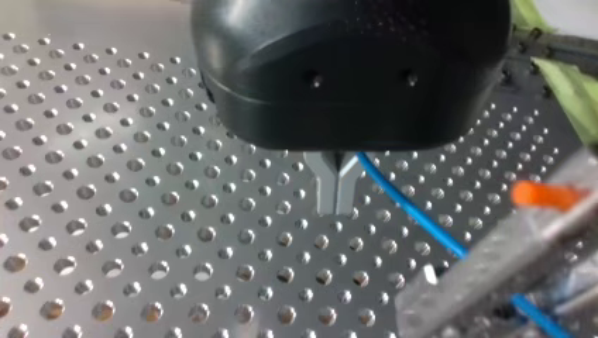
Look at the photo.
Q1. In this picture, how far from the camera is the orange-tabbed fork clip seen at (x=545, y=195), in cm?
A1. approximately 5.4 cm

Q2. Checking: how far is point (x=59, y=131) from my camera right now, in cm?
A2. approximately 23.5 cm

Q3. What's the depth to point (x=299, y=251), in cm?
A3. approximately 22.4 cm

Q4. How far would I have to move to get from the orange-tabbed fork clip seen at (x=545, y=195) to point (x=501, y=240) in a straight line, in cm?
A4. approximately 1.6 cm

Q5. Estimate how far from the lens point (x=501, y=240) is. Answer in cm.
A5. approximately 6.8 cm

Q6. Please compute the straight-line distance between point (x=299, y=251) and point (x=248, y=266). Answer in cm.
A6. approximately 2.8 cm

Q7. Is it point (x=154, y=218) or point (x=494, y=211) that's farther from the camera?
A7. point (x=494, y=211)

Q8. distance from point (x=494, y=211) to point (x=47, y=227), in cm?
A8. approximately 25.1 cm

